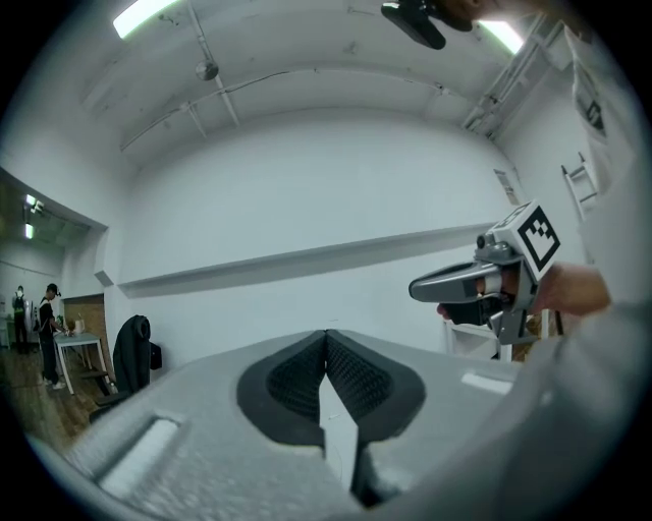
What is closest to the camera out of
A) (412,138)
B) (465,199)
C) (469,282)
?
(469,282)

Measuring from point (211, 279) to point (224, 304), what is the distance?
24.8cm

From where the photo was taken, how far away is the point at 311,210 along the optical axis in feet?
3.46

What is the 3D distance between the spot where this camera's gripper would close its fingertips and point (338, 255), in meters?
1.03

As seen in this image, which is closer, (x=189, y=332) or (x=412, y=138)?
(x=189, y=332)

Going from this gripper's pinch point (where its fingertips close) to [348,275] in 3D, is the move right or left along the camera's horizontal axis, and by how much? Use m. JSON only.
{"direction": "right", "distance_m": 0.159}

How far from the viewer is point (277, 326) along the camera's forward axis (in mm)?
1026

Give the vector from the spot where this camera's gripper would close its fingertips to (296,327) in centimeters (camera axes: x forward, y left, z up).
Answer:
(91.6, 21.2, -42.9)

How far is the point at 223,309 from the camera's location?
104.6 centimetres

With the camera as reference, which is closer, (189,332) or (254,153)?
(189,332)

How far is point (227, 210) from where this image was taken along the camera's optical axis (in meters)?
1.06

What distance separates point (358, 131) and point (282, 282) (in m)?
1.59

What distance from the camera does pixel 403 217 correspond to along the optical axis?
3.467 ft

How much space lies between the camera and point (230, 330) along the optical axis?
1.01 m

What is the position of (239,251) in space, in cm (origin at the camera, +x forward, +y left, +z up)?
(98.5, 59.6, 5.1)

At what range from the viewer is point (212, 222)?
1037mm

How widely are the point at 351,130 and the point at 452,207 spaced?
1.21 m

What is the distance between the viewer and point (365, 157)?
1178mm

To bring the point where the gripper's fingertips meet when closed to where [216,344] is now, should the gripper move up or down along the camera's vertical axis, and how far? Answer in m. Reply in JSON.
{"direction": "down", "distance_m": 0.630}

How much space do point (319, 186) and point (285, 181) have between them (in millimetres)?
272

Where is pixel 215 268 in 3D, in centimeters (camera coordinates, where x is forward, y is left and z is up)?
(104.2, 85.4, -6.9)

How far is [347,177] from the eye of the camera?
3.684ft

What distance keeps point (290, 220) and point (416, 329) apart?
123.0cm

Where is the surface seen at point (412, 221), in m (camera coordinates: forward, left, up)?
(1.050, -0.647, 0.286)

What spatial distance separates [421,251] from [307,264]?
0.92 m

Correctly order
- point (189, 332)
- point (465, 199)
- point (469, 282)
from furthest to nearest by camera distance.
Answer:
point (465, 199), point (189, 332), point (469, 282)

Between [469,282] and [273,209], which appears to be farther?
[273,209]
